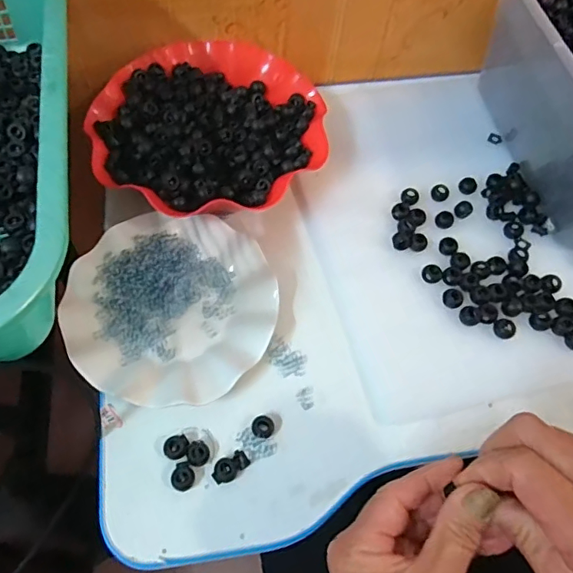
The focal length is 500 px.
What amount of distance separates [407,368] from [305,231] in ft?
0.542

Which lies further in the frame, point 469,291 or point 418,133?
point 418,133

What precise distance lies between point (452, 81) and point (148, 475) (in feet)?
1.853

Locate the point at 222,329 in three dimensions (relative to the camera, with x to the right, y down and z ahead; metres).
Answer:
(-0.058, 0.038, 0.444)

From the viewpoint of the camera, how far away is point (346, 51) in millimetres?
589

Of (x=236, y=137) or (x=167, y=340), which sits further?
(x=236, y=137)

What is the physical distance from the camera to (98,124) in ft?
1.605

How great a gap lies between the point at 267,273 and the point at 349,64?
1.034 ft

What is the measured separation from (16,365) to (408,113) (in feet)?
1.722

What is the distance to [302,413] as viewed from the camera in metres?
0.417

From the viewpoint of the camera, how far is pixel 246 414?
0.414m

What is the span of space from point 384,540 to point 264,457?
0.137m

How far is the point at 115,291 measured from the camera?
1.448 ft

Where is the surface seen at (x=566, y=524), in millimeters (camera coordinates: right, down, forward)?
(125, 107, 238)

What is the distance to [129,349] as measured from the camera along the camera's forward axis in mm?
426

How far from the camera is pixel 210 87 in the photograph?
526 millimetres

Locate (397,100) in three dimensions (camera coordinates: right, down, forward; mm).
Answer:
(133, -225, 610)

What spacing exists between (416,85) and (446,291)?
29.9 cm

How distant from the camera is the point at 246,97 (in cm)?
52.9

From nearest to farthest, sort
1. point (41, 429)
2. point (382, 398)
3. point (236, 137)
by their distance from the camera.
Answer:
point (382, 398)
point (236, 137)
point (41, 429)

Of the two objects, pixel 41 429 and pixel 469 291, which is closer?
pixel 469 291

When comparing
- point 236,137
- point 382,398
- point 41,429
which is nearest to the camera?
point 382,398

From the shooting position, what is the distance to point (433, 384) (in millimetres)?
434
